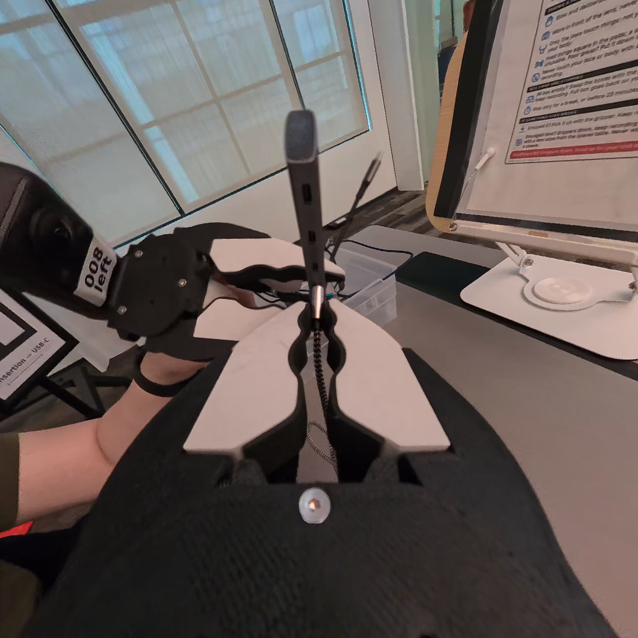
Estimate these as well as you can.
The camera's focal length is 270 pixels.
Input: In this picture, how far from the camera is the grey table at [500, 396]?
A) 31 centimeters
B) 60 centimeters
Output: A
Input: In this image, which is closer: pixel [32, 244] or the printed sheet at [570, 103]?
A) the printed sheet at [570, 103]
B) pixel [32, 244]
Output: B
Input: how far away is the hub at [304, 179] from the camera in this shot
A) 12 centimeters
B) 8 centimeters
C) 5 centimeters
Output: B
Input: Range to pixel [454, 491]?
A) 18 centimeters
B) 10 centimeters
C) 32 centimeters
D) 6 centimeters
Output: D
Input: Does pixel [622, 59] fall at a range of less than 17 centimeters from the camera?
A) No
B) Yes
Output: A
